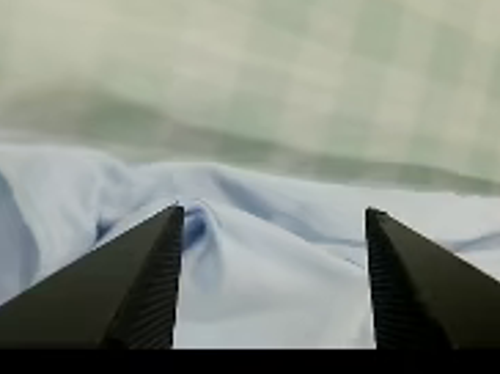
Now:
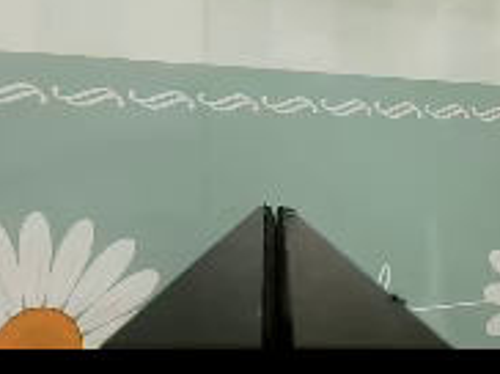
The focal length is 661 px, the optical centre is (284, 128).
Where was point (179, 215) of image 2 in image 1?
out of view
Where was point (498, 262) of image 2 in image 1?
out of view
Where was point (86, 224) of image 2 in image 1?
out of view
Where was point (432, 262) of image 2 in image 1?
out of view
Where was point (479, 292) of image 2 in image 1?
out of view
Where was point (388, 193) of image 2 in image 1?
out of view
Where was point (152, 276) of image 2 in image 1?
out of view
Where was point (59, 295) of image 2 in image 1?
out of view
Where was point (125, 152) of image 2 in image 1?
out of view
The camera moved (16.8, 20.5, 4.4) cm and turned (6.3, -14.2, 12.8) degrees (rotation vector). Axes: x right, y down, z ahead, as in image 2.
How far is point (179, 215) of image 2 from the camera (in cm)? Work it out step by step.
In image 1: out of view, so can't triangulate
Estimated depth: about 31.7 cm
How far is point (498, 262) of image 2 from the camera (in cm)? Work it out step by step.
In image 1: out of view, so can't triangulate
Estimated depth: about 40.3 cm
